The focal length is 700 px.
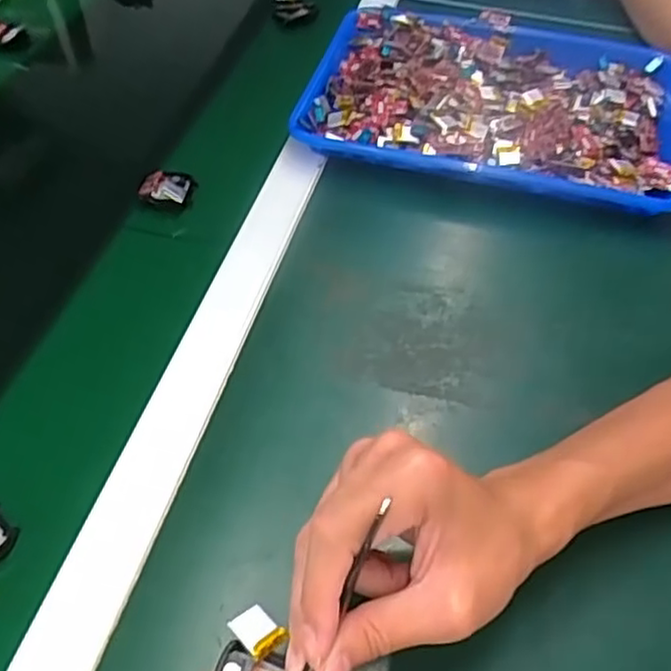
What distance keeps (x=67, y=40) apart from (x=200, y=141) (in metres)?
1.381

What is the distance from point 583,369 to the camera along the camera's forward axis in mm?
473

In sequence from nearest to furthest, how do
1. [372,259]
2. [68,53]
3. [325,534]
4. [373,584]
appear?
[325,534] < [373,584] < [372,259] < [68,53]

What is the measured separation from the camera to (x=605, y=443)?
1.204 feet

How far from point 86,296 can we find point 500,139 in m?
0.366

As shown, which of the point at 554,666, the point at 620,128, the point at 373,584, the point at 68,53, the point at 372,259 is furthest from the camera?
the point at 68,53

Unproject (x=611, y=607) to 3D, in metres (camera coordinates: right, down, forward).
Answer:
(0.142, 0.140, 0.364)

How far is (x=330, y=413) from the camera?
0.441 meters

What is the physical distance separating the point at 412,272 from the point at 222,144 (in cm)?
52.6

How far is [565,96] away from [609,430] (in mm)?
376

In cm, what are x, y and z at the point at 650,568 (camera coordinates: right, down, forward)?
(16.6, 12.3, 37.5)

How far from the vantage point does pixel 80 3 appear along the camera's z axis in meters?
1.939

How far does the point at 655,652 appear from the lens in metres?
0.356

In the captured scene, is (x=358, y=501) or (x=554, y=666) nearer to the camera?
(x=358, y=501)

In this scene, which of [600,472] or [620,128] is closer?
[600,472]

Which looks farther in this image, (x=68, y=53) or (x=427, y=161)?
(x=68, y=53)

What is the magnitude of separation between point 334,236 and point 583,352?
19.9 centimetres

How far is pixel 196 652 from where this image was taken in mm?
350

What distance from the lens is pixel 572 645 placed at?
354 mm

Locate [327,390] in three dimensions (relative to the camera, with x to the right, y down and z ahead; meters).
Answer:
(-0.006, 0.036, 0.450)

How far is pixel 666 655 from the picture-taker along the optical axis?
1.166 ft

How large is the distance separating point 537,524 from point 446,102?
15.97 inches

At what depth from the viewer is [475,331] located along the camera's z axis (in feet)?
1.596
